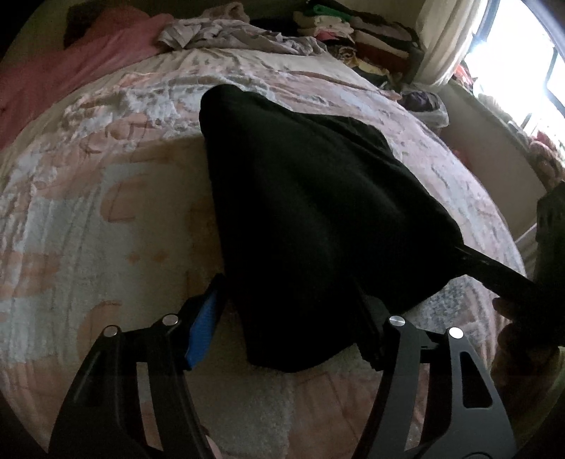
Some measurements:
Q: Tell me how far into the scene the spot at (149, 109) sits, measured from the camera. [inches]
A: About 8.9 inches.
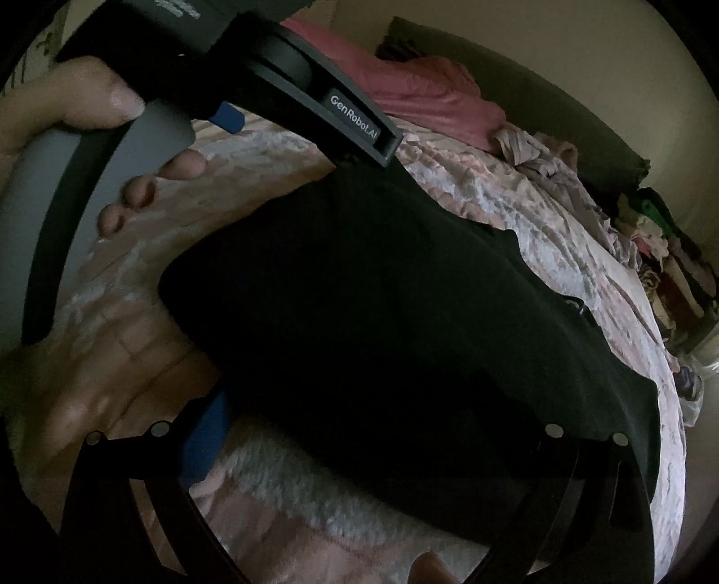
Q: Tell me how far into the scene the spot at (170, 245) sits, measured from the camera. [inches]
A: About 5.2 inches.
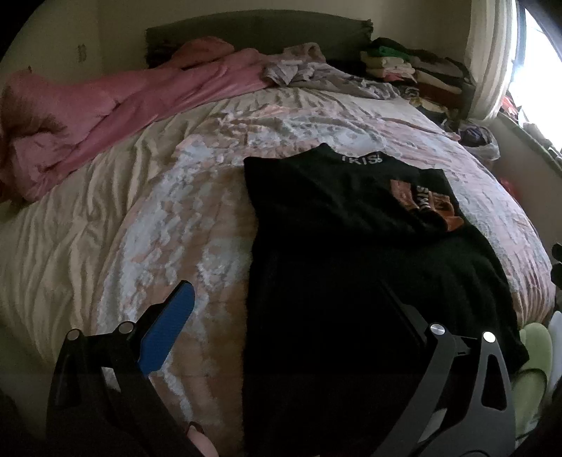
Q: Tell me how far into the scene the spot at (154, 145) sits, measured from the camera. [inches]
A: About 18.5 inches.
